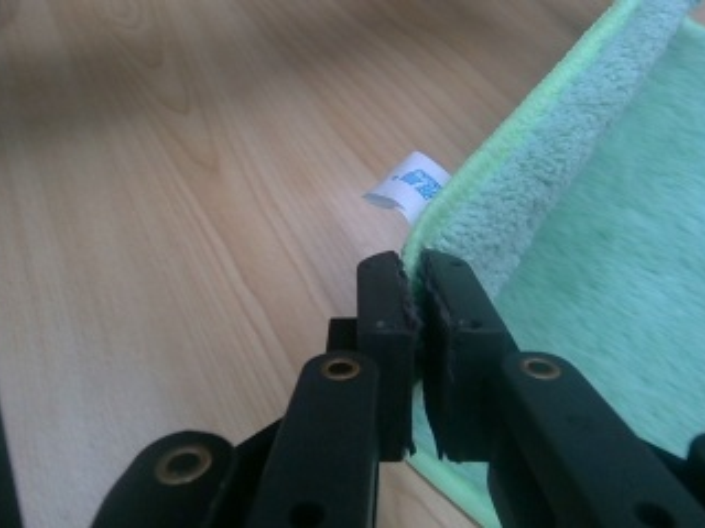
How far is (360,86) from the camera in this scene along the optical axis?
8.82 inches

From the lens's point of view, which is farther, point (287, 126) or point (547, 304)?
point (287, 126)

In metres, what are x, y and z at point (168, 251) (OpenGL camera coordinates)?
(-0.070, 0.005, -0.186)

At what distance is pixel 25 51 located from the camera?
254mm

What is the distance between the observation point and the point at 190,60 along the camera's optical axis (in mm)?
241

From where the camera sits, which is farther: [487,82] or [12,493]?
[487,82]

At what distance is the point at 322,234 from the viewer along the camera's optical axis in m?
0.185

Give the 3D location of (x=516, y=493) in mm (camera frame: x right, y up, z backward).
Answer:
(23, -32, -66)

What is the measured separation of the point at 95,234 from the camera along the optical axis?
0.630 ft

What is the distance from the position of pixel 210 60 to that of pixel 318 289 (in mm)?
142

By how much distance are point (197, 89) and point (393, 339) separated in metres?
0.198

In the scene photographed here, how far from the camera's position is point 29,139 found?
22.1cm

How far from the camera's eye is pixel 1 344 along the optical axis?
0.171 metres

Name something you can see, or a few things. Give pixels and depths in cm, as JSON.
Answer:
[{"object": "towel", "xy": [673, 221], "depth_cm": 17.8}, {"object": "small white label", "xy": [406, 183], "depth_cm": 19.3}]

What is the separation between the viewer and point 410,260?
11.0 centimetres

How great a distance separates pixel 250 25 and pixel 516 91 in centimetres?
14.2

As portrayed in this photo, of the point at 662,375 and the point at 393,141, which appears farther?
the point at 393,141

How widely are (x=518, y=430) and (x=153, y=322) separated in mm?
143
